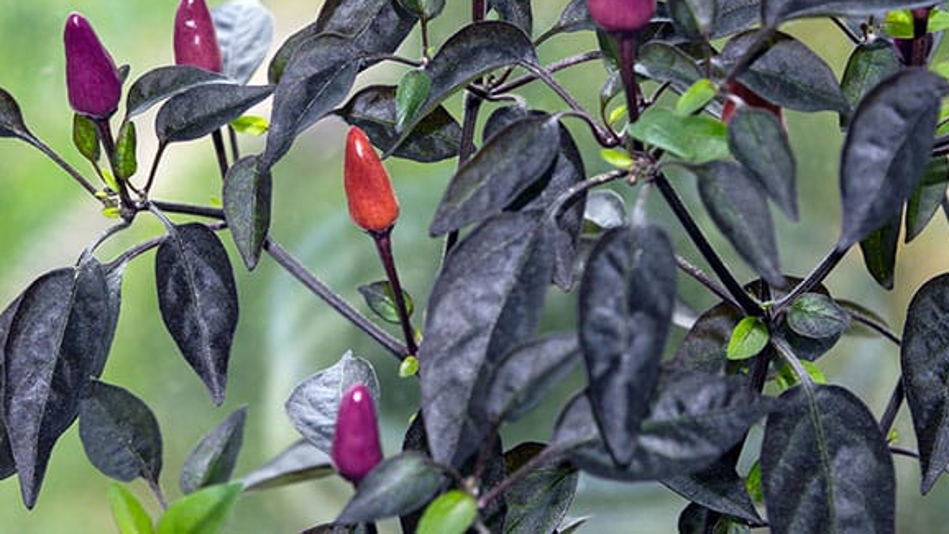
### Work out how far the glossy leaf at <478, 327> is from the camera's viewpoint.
approximately 36.8 centimeters

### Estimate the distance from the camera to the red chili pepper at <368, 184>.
approximately 41.7 centimeters

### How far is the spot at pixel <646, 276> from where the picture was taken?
approximately 35.7 centimeters

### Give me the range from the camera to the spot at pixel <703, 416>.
approximately 36.4 centimeters

